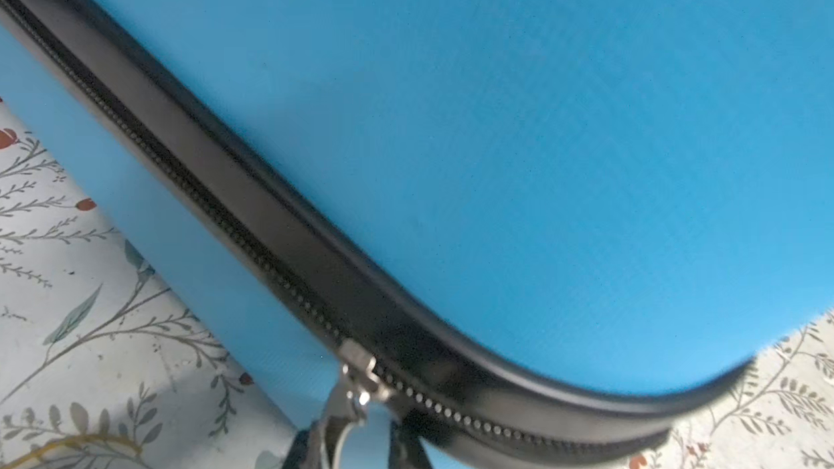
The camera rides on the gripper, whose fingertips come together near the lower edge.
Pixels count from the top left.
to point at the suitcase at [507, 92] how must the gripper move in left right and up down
Right by 18 millimeters, up by 74 millimeters
